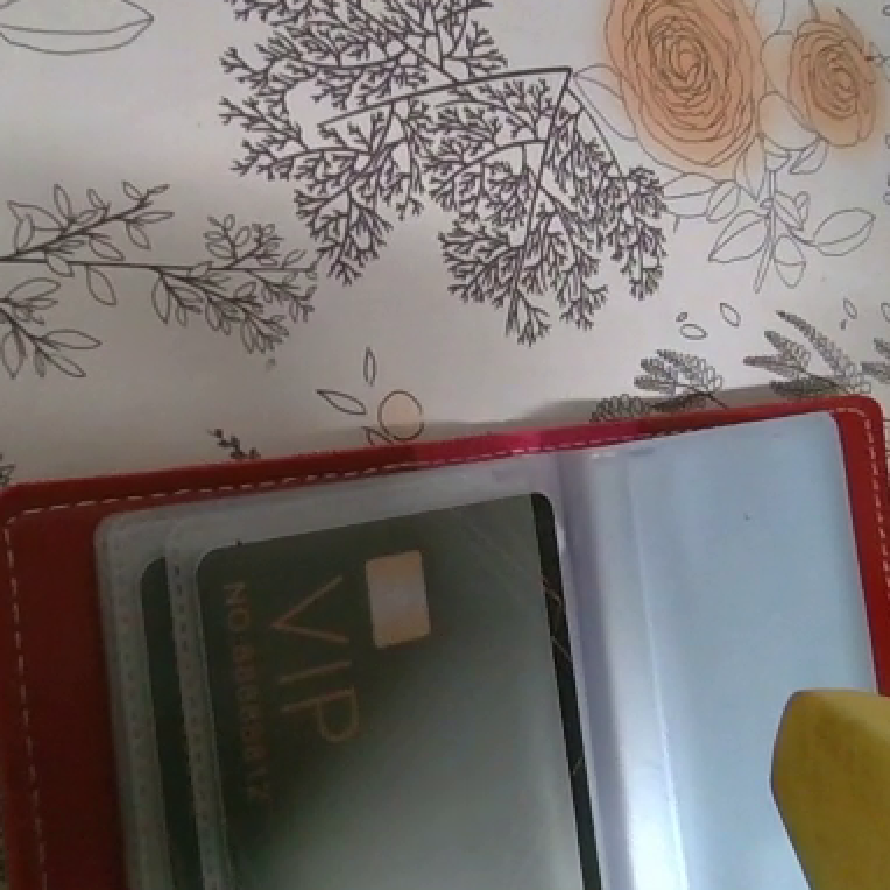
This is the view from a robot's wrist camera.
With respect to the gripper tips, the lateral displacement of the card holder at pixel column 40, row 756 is 0.03m to the left.
